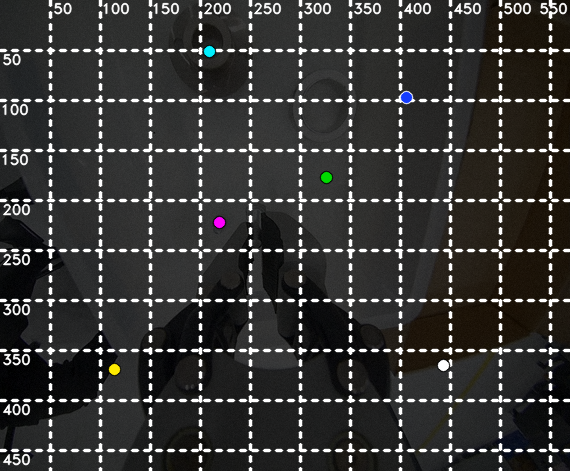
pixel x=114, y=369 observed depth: 1338 millimetres
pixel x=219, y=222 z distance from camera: 196 millimetres
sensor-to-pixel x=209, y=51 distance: 129 millimetres
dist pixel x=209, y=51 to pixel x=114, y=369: 1854 millimetres
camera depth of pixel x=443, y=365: 230 millimetres
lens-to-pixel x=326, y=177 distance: 194 millimetres
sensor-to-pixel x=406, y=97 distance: 168 millimetres
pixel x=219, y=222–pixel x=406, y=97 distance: 192 millimetres
